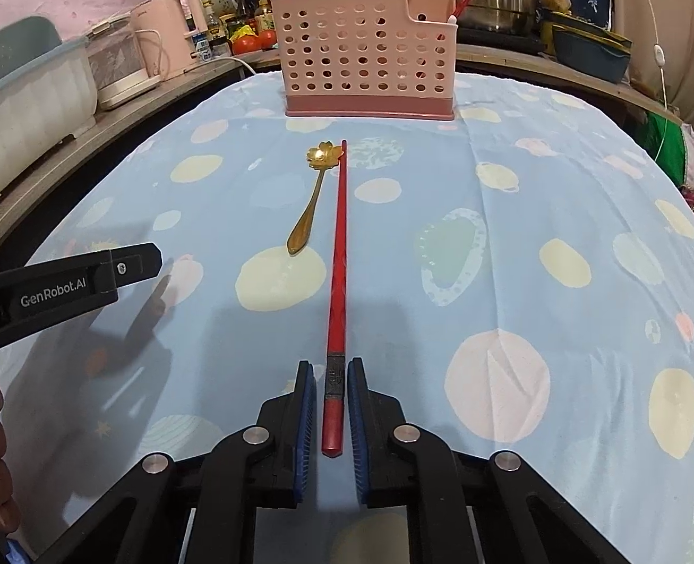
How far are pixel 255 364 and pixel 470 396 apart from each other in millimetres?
88

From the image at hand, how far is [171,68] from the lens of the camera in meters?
0.598

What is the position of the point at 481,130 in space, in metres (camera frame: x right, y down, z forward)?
(0.129, -0.144, 0.271)

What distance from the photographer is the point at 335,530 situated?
85mm

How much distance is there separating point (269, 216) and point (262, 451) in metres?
0.159

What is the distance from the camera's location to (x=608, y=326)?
12.5 centimetres

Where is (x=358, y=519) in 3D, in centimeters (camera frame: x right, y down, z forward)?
(0.5, 7.8, 8.8)

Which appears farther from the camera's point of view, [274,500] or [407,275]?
[407,275]

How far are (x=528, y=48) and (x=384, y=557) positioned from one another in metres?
1.002

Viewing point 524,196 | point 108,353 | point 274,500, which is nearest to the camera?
point 274,500

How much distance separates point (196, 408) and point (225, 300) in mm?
58

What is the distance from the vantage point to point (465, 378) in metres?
0.120

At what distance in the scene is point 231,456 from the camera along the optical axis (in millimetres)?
66

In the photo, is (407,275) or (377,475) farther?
(407,275)

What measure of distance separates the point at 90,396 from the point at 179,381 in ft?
0.188

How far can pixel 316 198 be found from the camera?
0.690 ft

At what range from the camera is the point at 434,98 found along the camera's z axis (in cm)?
29.1

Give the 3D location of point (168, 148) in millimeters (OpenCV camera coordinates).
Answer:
(-203, -155, 315)

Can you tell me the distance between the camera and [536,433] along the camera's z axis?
0.328ft

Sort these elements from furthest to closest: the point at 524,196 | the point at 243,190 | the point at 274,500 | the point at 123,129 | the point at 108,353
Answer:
the point at 123,129 → the point at 243,190 → the point at 524,196 → the point at 108,353 → the point at 274,500

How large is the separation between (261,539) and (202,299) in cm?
11.9

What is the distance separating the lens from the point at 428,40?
0.245 meters
